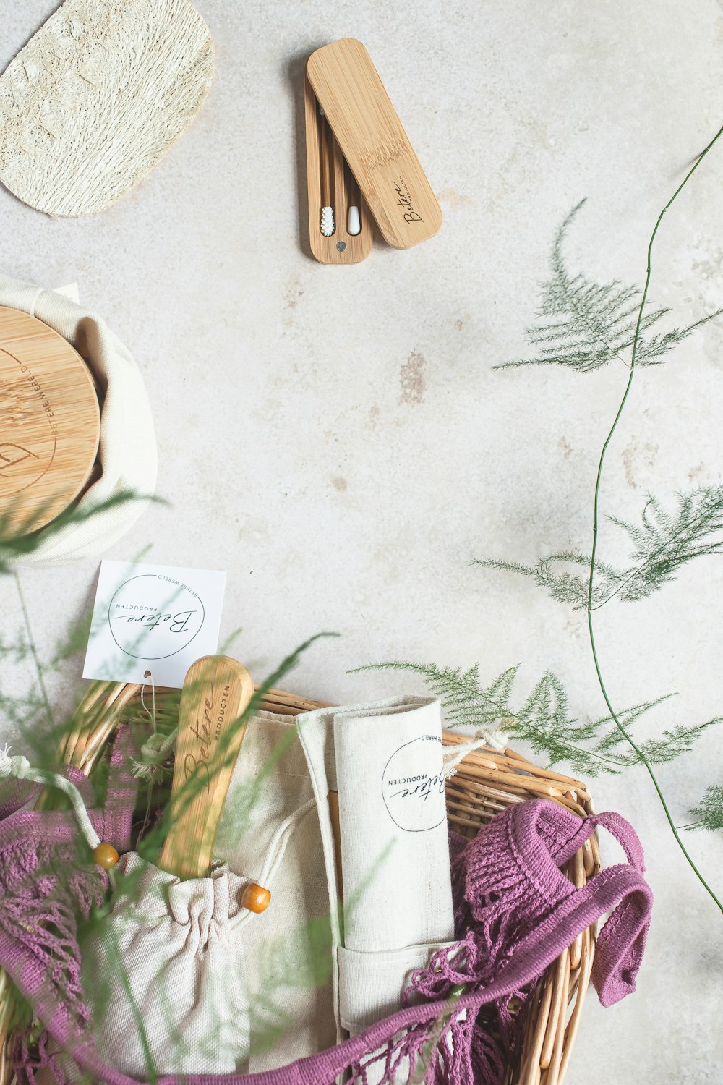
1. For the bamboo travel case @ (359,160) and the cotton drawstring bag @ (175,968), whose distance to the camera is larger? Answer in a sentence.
Looking at the bamboo travel case @ (359,160) and the cotton drawstring bag @ (175,968), the one further back is the bamboo travel case.
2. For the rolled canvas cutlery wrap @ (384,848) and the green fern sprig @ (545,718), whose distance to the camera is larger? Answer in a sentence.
Looking at the rolled canvas cutlery wrap @ (384,848) and the green fern sprig @ (545,718), the one further back is the green fern sprig.
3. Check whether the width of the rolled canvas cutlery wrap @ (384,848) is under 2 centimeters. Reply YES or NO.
NO
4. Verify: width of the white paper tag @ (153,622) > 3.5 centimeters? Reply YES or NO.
YES
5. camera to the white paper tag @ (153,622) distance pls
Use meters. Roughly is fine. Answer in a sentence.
In this image, the depth of the white paper tag @ (153,622) is roughly 0.52 meters.
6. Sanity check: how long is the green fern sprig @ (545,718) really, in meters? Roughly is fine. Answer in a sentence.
In the real world, the longest dimension of the green fern sprig @ (545,718) is about 0.16 meters.
